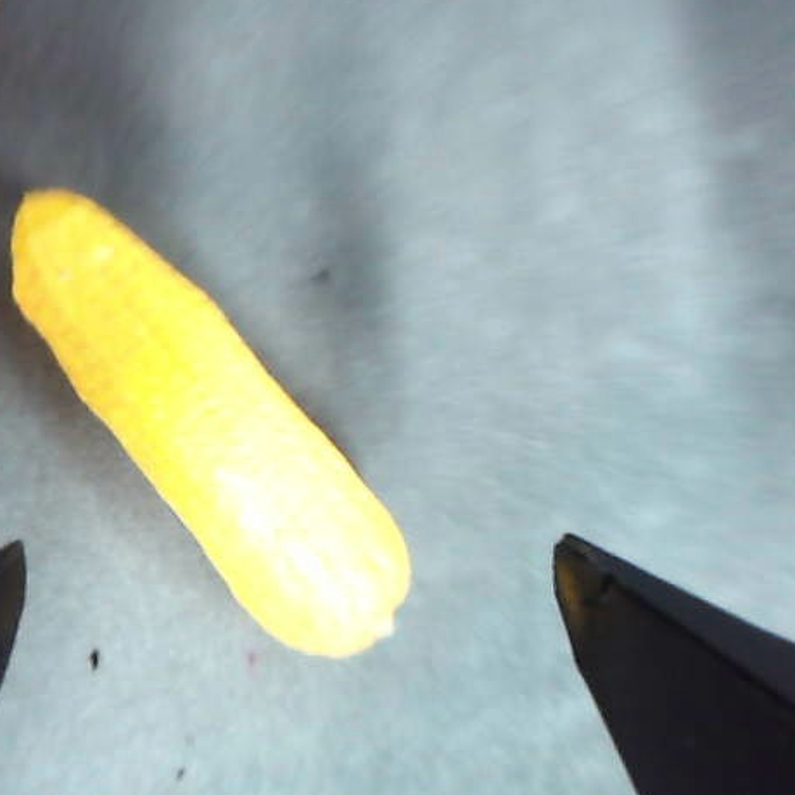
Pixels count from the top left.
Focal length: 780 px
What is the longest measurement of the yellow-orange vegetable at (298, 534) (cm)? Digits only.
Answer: 13.7
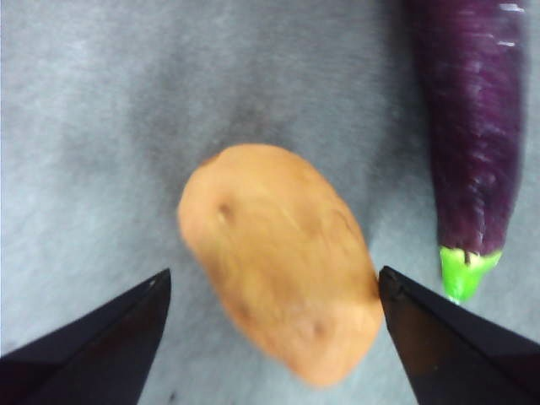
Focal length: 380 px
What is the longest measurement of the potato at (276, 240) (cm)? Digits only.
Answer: 9.1
